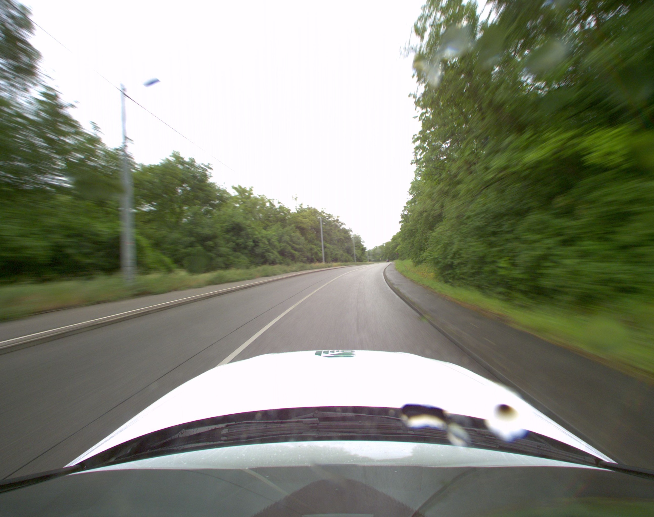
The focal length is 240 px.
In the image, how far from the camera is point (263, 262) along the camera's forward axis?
2715 centimetres

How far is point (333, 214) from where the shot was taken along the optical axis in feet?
254

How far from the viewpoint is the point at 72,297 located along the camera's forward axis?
783 cm

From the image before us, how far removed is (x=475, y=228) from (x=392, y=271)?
14.0 meters

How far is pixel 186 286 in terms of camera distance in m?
12.4

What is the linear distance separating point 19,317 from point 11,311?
9.2 inches

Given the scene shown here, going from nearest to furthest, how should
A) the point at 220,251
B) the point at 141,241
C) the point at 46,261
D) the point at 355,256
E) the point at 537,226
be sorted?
the point at 537,226
the point at 46,261
the point at 141,241
the point at 220,251
the point at 355,256

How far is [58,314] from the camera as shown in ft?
21.8

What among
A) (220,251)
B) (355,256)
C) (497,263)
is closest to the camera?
(497,263)

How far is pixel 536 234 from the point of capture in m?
6.54

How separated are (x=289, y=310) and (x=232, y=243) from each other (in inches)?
784

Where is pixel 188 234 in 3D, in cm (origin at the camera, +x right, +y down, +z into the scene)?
(-1131, -175, 1932)

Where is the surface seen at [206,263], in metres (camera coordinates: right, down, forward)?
(-9.84, 0.53, 19.26)

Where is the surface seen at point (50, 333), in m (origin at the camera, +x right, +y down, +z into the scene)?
(-5.50, 1.47, 4.78)

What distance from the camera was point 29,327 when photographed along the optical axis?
17.7ft

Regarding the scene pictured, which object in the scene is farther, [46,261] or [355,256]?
[355,256]

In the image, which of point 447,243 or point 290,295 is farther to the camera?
point 447,243

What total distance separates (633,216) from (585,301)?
1.95 metres

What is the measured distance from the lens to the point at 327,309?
7277 millimetres

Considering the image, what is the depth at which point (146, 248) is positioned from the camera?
13140mm

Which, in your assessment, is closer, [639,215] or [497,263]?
[639,215]

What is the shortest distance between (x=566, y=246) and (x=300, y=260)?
1177 inches

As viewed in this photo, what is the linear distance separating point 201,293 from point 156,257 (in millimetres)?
7812
